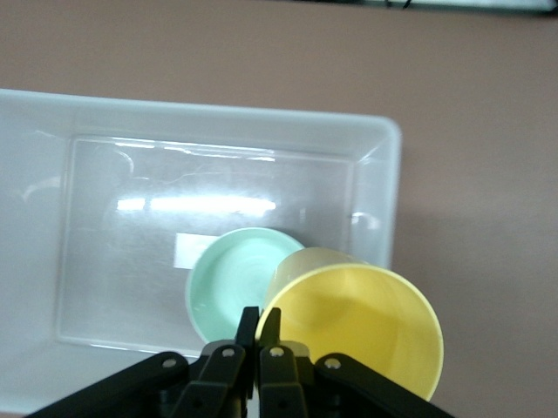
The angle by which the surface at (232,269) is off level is 3°.
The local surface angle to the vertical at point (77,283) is 90°.
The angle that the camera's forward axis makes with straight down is 2°.
